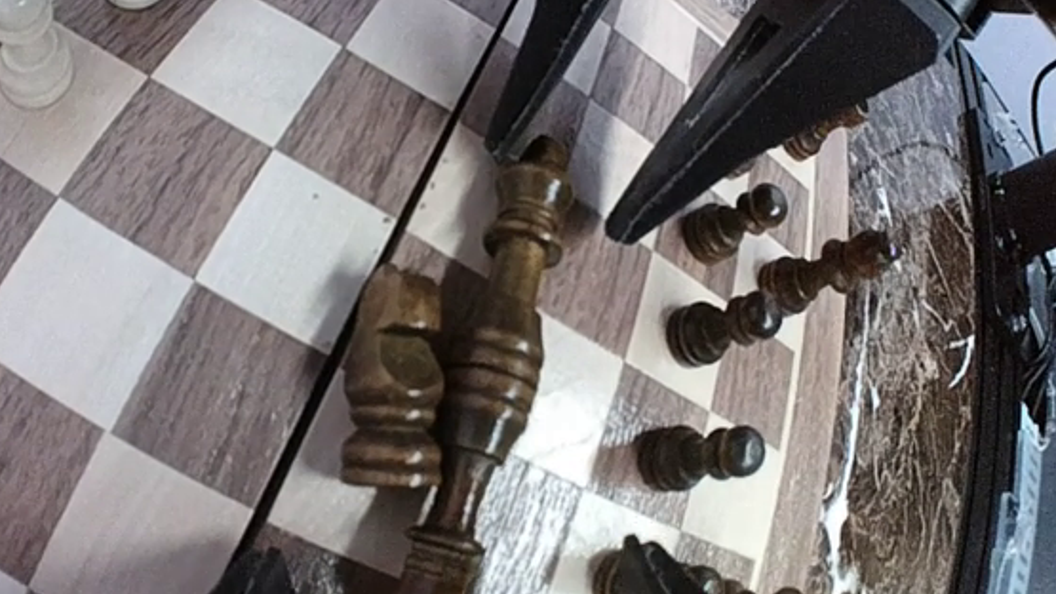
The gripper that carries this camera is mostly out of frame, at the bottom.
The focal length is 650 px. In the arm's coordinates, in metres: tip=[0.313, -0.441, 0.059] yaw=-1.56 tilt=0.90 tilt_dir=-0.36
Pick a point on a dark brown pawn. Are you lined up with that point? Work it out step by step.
Dark brown pawn: at (703, 328)
Spot straight below the gripper: (446, 580)
Gap right in the image: about 0.068 m
Gap up in the image: about 0.048 m
Image right, in the arm's axes = (cos(yaw), sin(yaw)) = (cos(-1.56), sin(-1.56)) = (0.011, -1.000)
Image up, in the arm's axes = (-sin(yaw), cos(yaw)) = (1.000, 0.011)
Move = gap right * image right + gap up * image up = 0.068 * (0.011, -1.000) + 0.048 * (1.000, 0.011) = (0.049, -0.067) m
Target = tip + move = (0.313, -0.441) + (0.049, -0.067) = (0.362, -0.508) m
Length of the move = sqrt(0.049^2 + (-0.067)^2) = 0.083 m
Lined up (within 0.02 m)? 0.083 >= 0.02, so no
